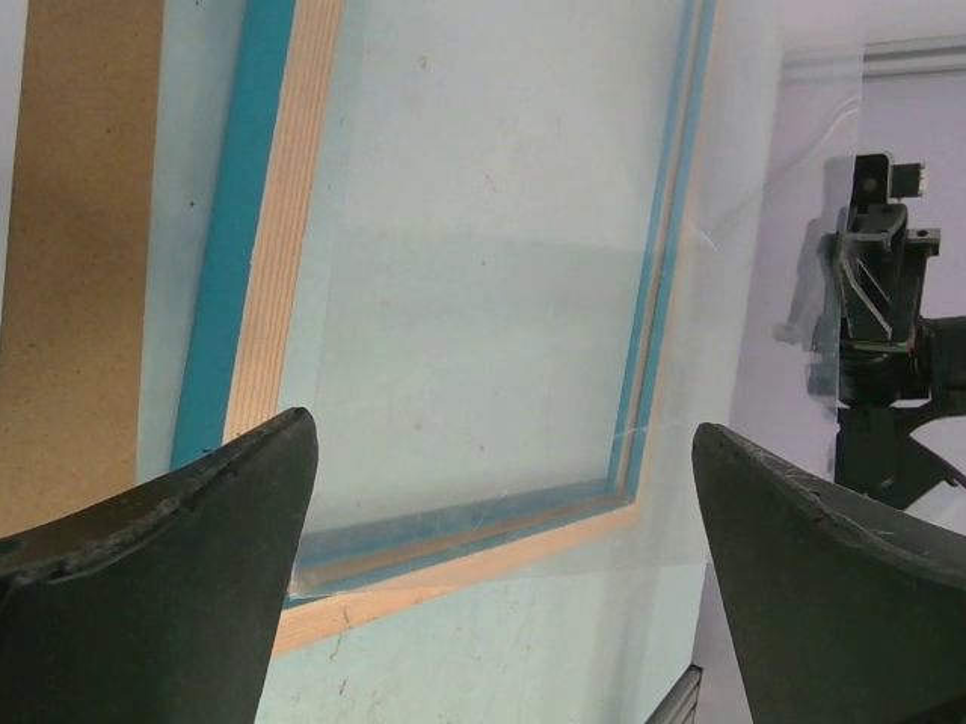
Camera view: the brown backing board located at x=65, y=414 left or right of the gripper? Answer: left
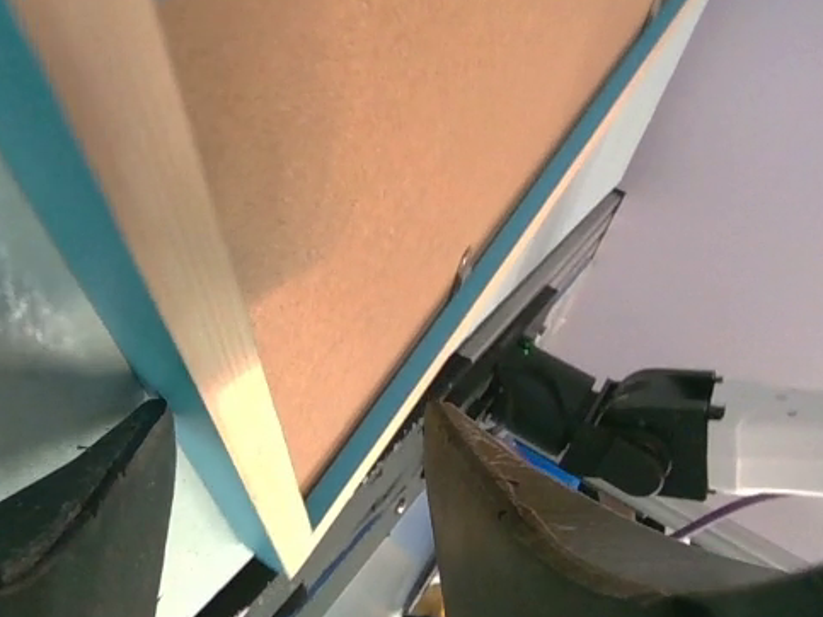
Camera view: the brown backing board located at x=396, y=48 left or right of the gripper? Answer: right
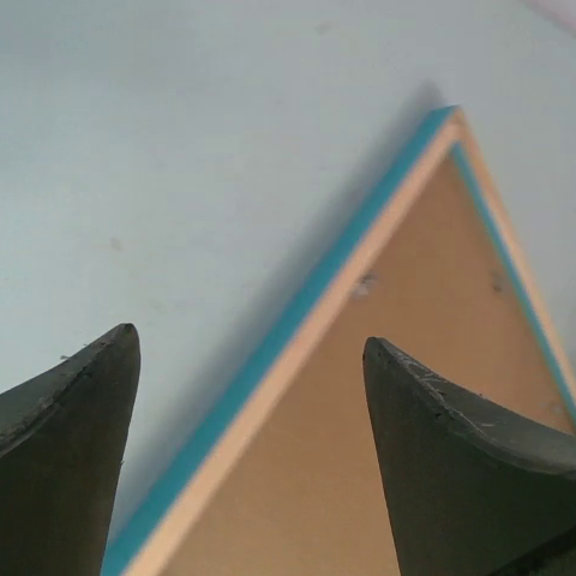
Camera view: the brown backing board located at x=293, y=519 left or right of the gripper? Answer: right
